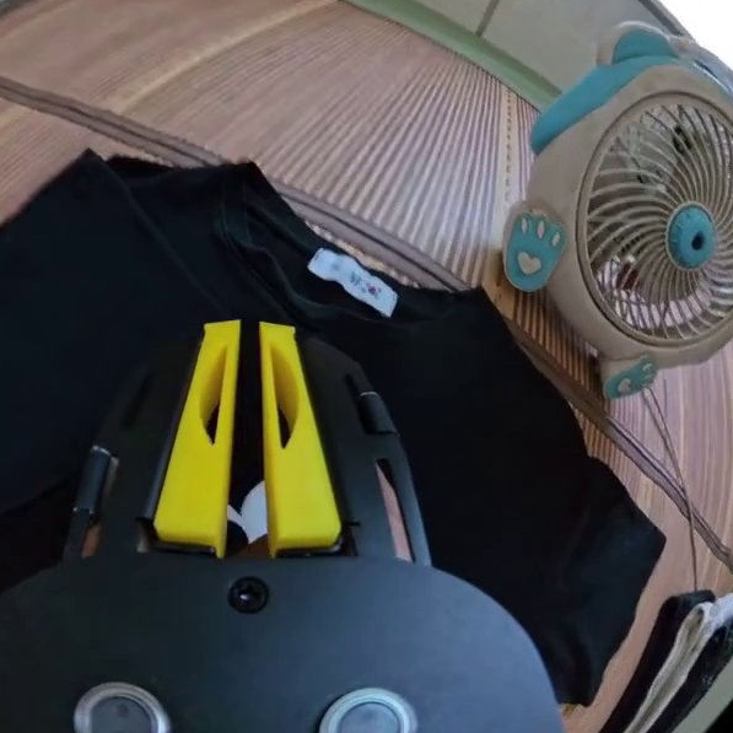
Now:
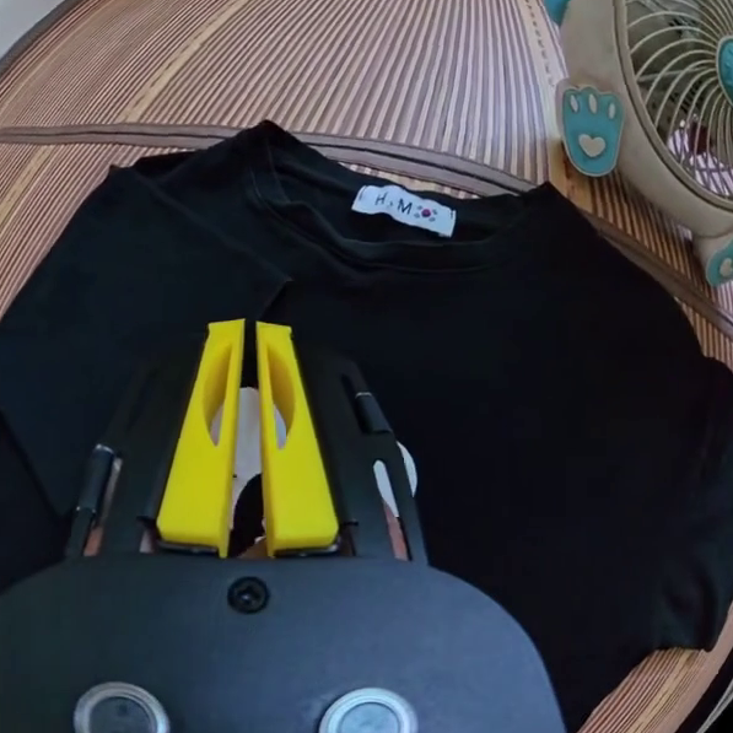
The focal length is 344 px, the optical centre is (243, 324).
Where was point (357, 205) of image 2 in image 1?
[313, 266]
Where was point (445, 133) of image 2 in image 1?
[403, 219]
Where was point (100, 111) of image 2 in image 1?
[84, 89]
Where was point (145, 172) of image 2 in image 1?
[120, 172]
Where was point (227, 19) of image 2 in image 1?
[235, 43]
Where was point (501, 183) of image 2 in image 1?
[440, 278]
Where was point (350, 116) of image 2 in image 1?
[324, 178]
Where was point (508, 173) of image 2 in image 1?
[449, 270]
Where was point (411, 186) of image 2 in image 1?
[364, 260]
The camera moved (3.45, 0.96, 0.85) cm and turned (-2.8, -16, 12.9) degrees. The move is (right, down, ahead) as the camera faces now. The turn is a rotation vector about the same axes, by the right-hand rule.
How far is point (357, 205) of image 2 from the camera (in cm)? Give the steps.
In image 1: (313, 266)
Lens distortion: too large to triangulate
Depth by eye ≈ 25.9 cm
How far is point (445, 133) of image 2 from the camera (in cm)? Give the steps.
In image 1: (403, 219)
Lens distortion: too large to triangulate
Depth by eye ≈ 27.2 cm
